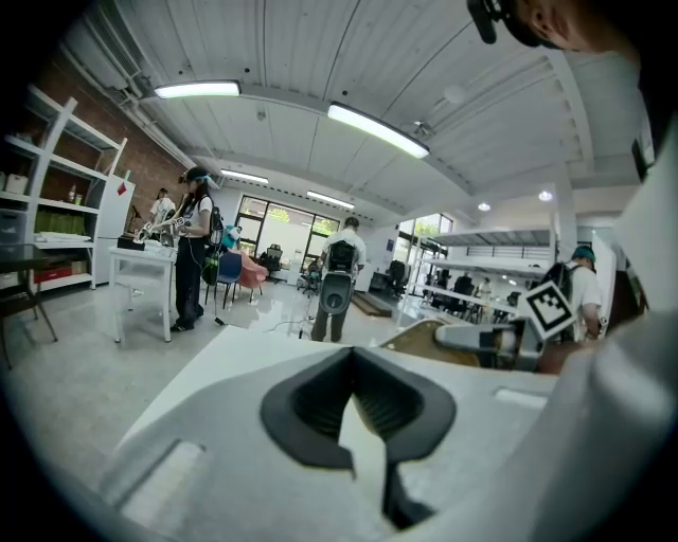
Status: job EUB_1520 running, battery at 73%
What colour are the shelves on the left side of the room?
White
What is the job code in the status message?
EUB_1520
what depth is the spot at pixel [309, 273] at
roughly 4.45 m
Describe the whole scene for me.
This is a fisheye view of a bright, open indoor workspace with a white ceiling, long lights and large windows. Several people, some wearing backpacks, are standing around the room, with tables, chairs and white shelves nearby. A dark gripper is in the foreground above a pale surface.
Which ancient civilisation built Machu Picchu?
The Inca
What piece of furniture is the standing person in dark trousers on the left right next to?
A white table
